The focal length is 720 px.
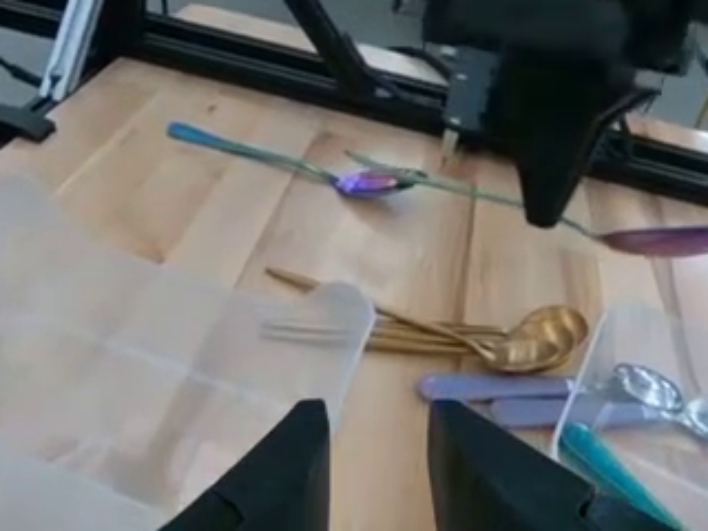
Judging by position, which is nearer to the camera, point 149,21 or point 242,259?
point 242,259

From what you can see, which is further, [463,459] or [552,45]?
[552,45]

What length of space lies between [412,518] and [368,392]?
78 mm

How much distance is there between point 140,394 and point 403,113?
15.61 inches

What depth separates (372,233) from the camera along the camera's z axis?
0.506 meters

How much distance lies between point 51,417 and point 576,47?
0.875 ft

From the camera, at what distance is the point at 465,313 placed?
45.1 cm

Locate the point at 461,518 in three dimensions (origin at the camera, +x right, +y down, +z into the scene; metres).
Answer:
(0.014, 0.033, 0.093)

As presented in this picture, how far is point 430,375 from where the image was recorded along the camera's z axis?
392 millimetres

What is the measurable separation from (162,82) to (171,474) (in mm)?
426

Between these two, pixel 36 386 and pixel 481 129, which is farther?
pixel 481 129

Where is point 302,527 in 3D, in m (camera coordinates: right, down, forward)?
(-0.005, 0.026, 0.069)

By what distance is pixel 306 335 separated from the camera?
15.73 inches

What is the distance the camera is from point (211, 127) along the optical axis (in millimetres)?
587

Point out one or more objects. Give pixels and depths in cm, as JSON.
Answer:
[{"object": "silver spoon", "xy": [682, 417], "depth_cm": 41.1}]

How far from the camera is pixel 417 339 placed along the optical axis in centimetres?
41.6

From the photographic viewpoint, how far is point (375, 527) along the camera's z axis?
0.311 m

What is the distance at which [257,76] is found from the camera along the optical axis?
661 mm
